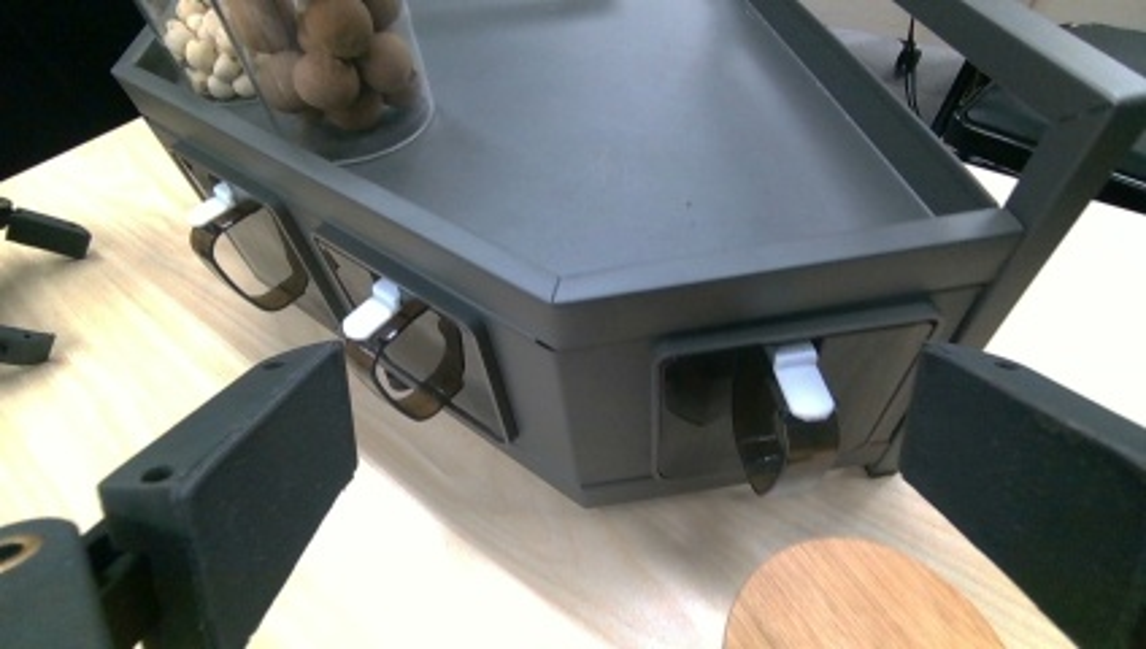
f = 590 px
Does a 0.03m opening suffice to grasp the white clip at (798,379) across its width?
Yes.

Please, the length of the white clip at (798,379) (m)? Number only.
0.021

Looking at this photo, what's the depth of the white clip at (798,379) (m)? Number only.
0.152

